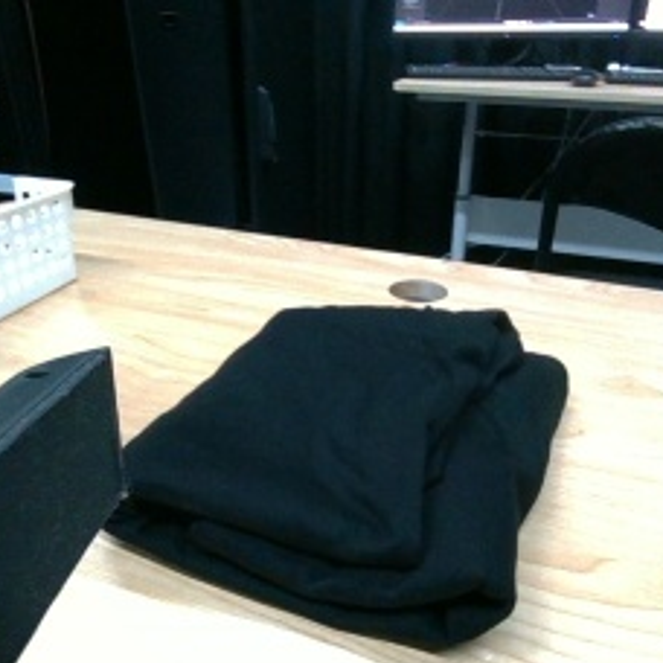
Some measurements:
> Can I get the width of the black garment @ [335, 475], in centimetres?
16.8
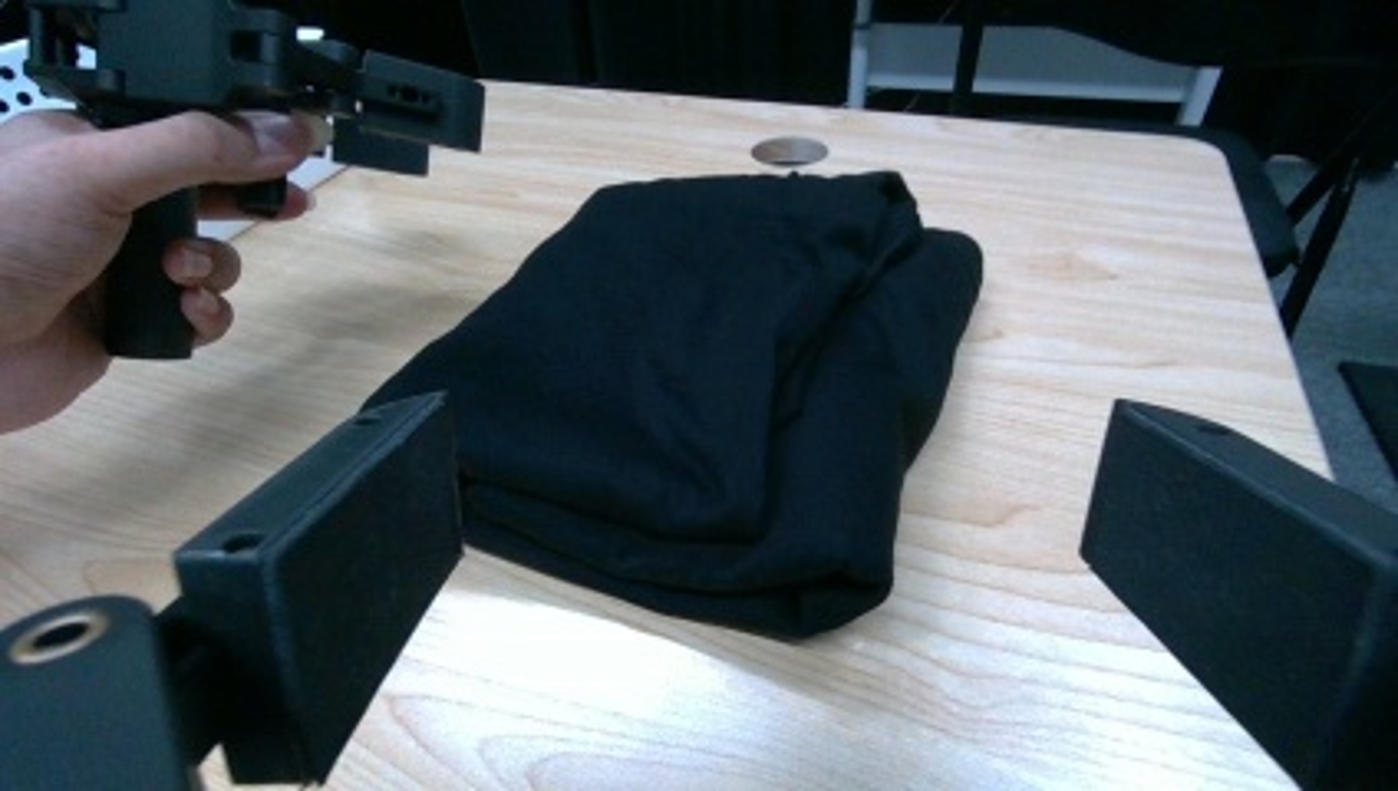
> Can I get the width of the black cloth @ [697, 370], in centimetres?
17.0
